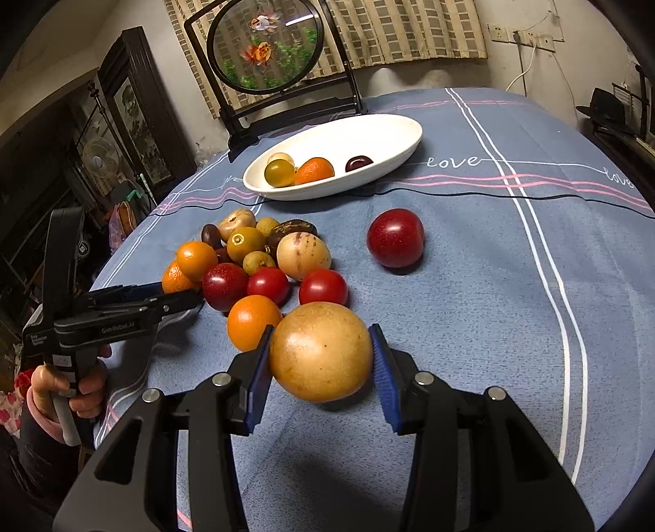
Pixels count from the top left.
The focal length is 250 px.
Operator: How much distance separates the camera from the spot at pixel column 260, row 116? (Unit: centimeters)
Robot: 121.1cm.
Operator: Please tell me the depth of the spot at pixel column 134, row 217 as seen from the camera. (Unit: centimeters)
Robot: 157.4cm.
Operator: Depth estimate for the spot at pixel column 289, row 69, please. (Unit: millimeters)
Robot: 450mm.
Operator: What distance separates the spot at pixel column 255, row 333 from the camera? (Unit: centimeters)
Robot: 14.2cm.
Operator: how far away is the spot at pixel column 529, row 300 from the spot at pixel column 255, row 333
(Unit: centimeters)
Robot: 16.9cm.
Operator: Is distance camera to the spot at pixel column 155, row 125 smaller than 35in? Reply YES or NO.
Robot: NO.
